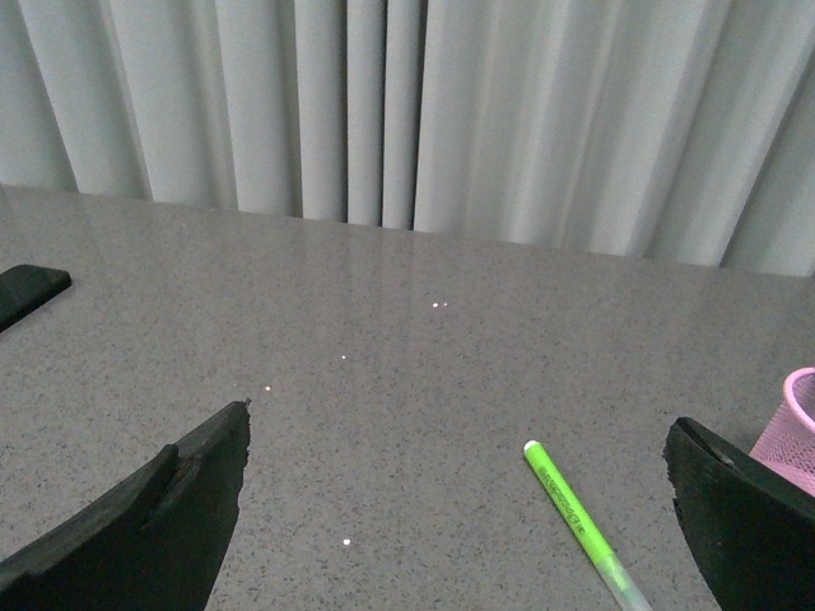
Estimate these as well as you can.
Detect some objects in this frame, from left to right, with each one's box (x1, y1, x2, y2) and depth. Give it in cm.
white curtain: [0, 0, 815, 275], 61.6 cm
green marker: [523, 440, 652, 611], 33.4 cm
pink mesh cup: [750, 368, 815, 496], 32.3 cm

